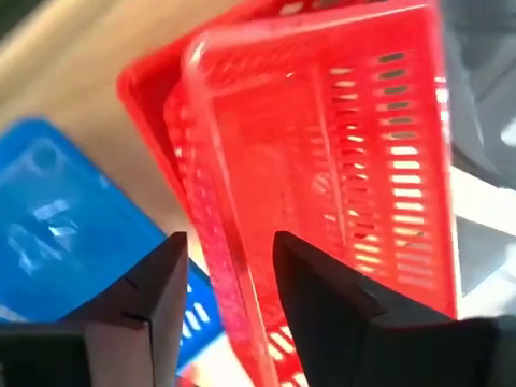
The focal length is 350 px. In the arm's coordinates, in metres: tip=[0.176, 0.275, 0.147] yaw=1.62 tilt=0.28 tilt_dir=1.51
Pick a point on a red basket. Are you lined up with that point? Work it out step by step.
Red basket: pixel (343, 118)
Spot straight below the gripper: (236, 242)
Error right in the picture ≈ 0.085 m
Error up in the picture ≈ 0.024 m
Picture right, in the arm's axes = (cos(yaw), sin(yaw)) = (cos(1.62), sin(1.62)) = (-0.049, 0.999)
Picture up, in the arm's axes = (-sin(yaw), cos(yaw)) = (-0.999, -0.049)
Move = error right × picture right + error up × picture up = 0.085 × (-0.049, 0.999) + 0.024 × (-0.999, -0.049) = (-0.028, 0.084) m
New position = tip + move = (0.176, 0.275) + (-0.028, 0.084) = (0.148, 0.359) m
Length of the move = √((-0.028)² + 0.084²) = 0.089 m
Lined up (within 0.02 m)? 0.089 ≥ 0.02, so no
